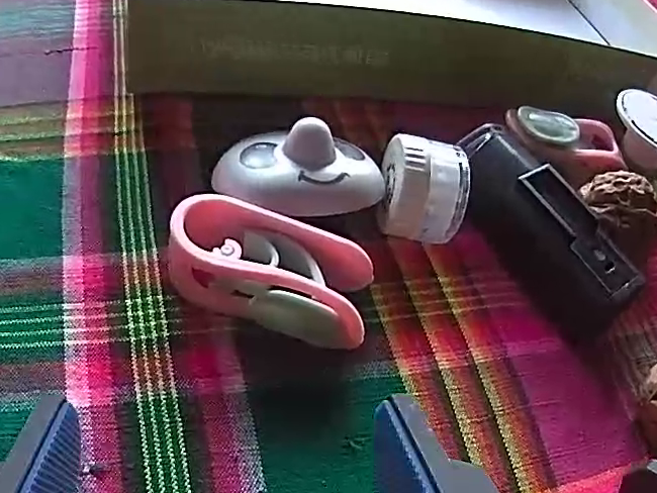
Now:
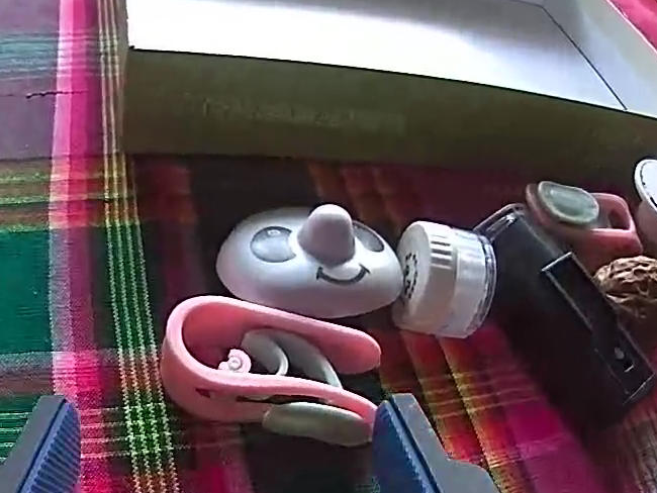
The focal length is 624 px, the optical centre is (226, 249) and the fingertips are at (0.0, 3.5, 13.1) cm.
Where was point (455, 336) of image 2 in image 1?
[438, 242]
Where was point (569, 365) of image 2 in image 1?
[555, 274]
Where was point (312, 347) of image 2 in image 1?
[302, 248]
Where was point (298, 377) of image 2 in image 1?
[287, 270]
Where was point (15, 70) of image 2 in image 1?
[36, 32]
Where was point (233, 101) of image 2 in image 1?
[230, 43]
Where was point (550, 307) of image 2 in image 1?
[529, 213]
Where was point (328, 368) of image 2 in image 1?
[315, 268]
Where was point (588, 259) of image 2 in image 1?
[569, 174]
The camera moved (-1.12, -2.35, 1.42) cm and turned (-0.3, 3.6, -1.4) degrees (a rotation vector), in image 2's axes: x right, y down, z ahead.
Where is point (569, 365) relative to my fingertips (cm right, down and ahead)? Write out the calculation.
In image 1: (555, 274)
Lens distortion: too large to triangulate
Estimated depth: about 13.9 cm
Right of the camera: about 8.7 cm
Down from the camera: about 2.9 cm
Offset = (right, down, depth) - fingertips = (8.7, 2.9, 13.9) - (0.0, 3.5, 13.1) = (8.7, -0.6, 0.8) cm
Is that point where the fingertips would close? no
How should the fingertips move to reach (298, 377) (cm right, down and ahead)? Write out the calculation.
In image 1: (287, 270)
Lens distortion: small
Corrected for the turn = (287, 270) rotated by (0.3, -3.6, 1.4) degrees = (247, 268)
Shift in y = 268 - 377 = -109 px
Pixels from centre = 268 - 249 = 19 px
Depth = (focal length * move down - pixels from centre * move ahead) / shift = (624 * (-2.35) - 19 * 1.42) / (-109) = (-1466.4 - 26.98) / (-109) = -1493.38 / (-109) = 13.7 cm
Right of the camera = (x - centre x) * depth / focal length = (298 - 226) * 13.7 / 624 = 1.6 cm
Down from the camera = (y - centre y) * depth / focal length = (377 - 249) * 13.7 / 624 = 2.8 cm
Offset = (right, down, depth) - fingertips = (1.6, 2.8, 13.7) - (0.0, 3.5, 13.1) = (1.6, -0.7, 0.6) cm
Is that point where the fingertips would close? maybe
